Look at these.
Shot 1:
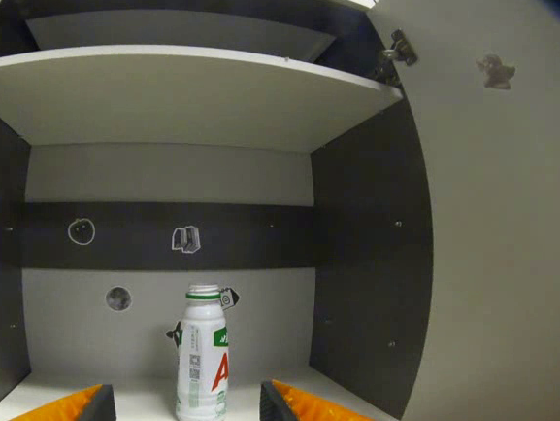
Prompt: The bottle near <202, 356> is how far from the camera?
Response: 29.7 cm

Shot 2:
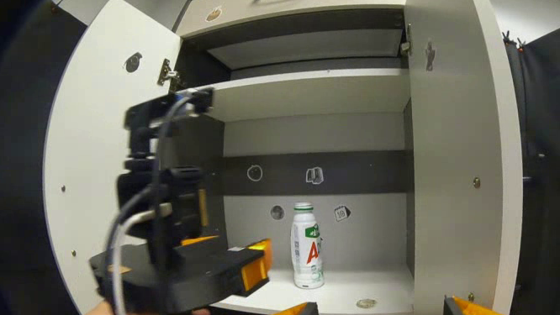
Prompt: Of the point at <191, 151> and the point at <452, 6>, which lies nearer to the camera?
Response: The point at <452, 6>

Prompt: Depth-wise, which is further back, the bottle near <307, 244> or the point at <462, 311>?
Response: The bottle near <307, 244>

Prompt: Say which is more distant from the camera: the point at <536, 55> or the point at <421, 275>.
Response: The point at <536, 55>

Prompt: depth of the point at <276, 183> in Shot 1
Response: 54.4 cm

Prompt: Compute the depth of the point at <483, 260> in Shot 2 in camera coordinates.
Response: 12.5 cm

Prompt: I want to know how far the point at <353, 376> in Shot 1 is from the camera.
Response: 39.0 cm

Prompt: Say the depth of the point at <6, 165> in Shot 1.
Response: 29.7 cm

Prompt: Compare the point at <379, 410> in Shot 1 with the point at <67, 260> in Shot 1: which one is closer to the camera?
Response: The point at <379, 410> in Shot 1

